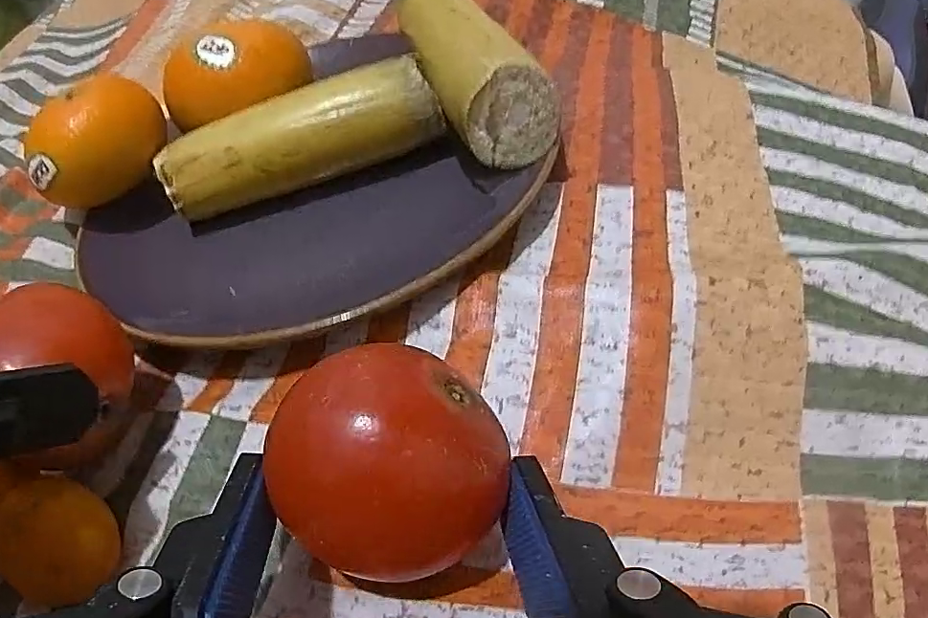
To end up at the matte purple round plate seen at <344, 250>, does the tomato seen at <387, 461> have to move farther from the camera or closer to it? farther
To get to the tomato seen at <387, 461>, what vertical direction in the photo does the matte purple round plate seen at <344, 250> need to move in? down
Is the tomato seen at <387, 461> too wide for the jaws at an opening of 7.2 centimetres? Yes or no? no
